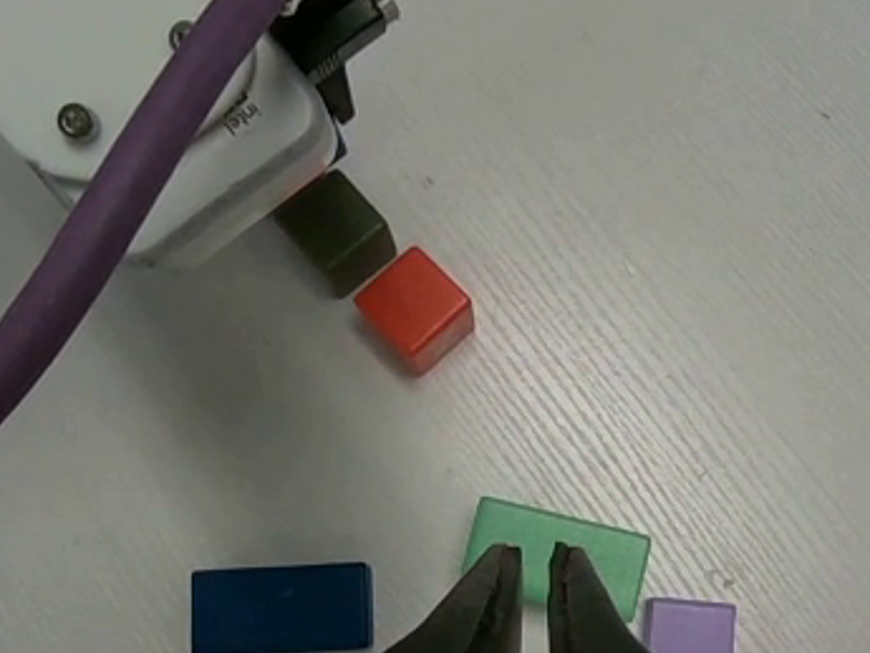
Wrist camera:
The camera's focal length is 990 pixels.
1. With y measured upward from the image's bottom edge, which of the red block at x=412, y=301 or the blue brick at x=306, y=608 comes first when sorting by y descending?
The red block.
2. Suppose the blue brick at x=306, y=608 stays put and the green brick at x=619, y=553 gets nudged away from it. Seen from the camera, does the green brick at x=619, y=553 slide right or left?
Right.
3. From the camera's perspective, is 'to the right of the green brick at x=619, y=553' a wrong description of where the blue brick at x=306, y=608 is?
Yes.
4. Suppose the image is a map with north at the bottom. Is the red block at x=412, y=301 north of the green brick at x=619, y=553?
No.
